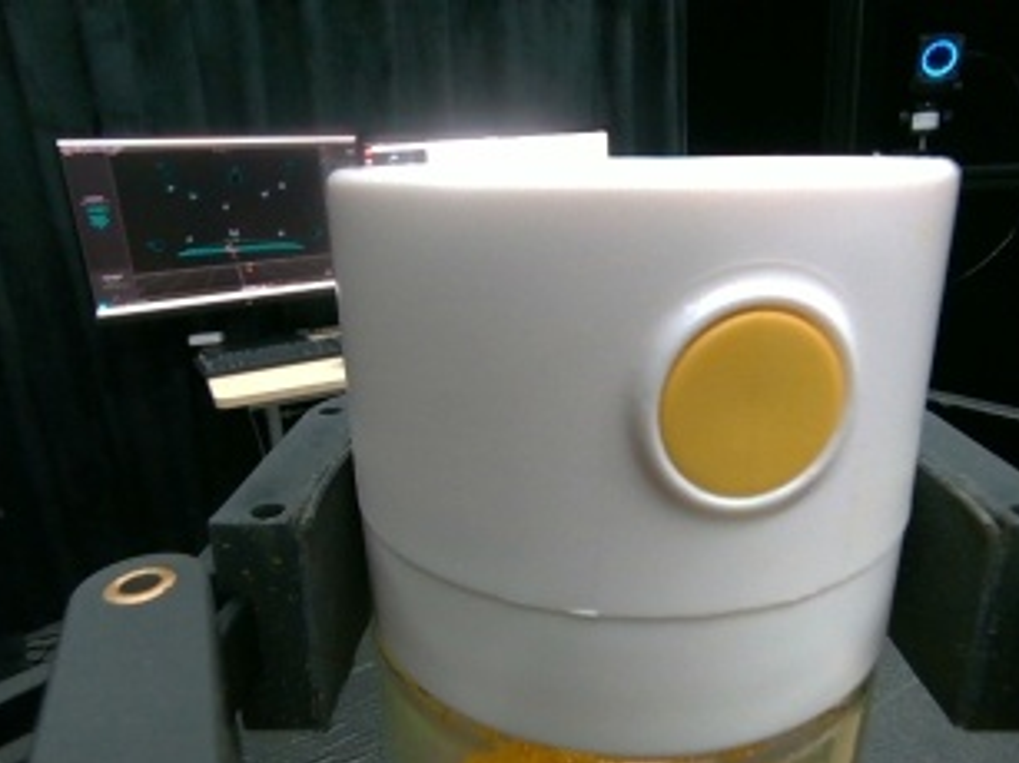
compared to the round yellow button at (755, 383), the monitor at (197, 207) is more to the left in this shot.
The vertical direction in the picture that takes the round yellow button at (755, 383) to the monitor at (197, 207) is up.
the round yellow button at (755, 383) is the destination; in depth from the camera, the monitor at (197, 207) goes closer
